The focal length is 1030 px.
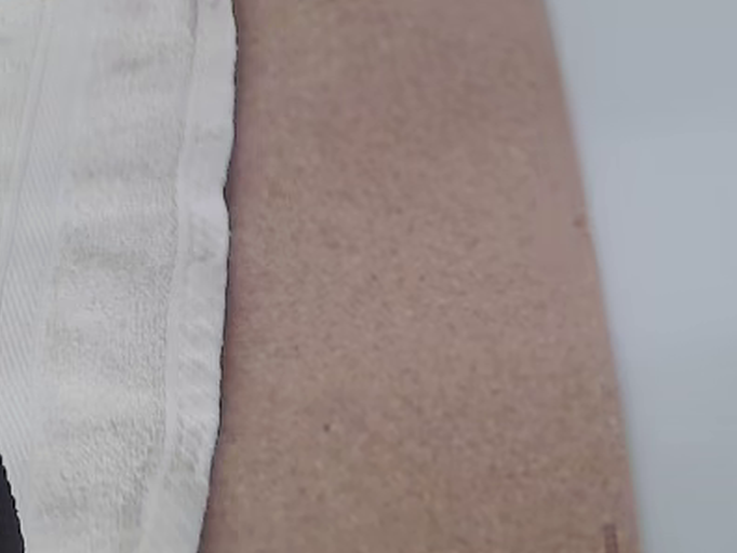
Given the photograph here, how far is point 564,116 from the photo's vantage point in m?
0.331

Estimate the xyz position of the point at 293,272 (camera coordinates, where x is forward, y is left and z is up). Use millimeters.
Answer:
(322, 24, 1)

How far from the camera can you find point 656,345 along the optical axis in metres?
0.292

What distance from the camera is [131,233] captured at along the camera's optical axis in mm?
334

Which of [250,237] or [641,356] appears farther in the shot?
[250,237]

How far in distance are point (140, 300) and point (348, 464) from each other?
86mm

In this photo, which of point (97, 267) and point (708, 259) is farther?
point (97, 267)

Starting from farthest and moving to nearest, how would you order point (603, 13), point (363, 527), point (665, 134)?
point (603, 13) > point (665, 134) > point (363, 527)

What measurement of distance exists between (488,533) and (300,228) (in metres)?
0.115

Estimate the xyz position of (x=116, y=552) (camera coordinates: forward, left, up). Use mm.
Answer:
(284, 75, -81)

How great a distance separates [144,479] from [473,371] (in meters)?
0.103

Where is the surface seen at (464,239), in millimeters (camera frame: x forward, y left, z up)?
(317, -29, 11)

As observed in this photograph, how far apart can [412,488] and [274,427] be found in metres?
0.045

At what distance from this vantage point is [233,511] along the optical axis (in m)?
0.291

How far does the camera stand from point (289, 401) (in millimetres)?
303

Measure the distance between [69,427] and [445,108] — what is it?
161 mm

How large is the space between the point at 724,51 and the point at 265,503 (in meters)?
0.215

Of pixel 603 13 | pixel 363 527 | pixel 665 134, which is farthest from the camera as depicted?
pixel 603 13

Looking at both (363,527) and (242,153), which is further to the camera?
(242,153)

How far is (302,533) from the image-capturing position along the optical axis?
0.284 m

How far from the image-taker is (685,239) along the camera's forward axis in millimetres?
305

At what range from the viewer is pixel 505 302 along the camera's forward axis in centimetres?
30.5

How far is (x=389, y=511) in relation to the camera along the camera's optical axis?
283 mm
